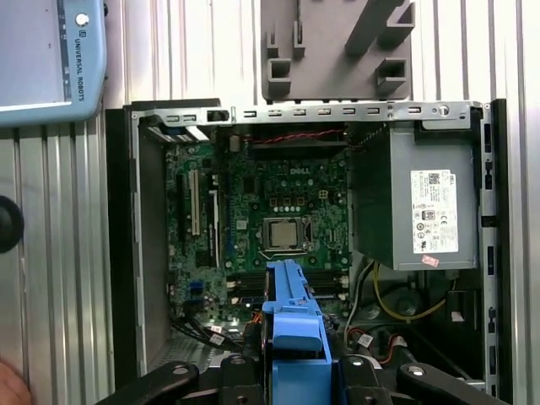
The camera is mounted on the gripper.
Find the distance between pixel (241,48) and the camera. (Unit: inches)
about 18.2 inches
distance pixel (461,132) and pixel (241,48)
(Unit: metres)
about 0.306 metres
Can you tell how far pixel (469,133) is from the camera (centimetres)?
about 30.8 centimetres
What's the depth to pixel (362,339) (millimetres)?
about 389 millimetres
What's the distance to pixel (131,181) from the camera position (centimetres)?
about 29.8 centimetres
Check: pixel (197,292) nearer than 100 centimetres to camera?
yes
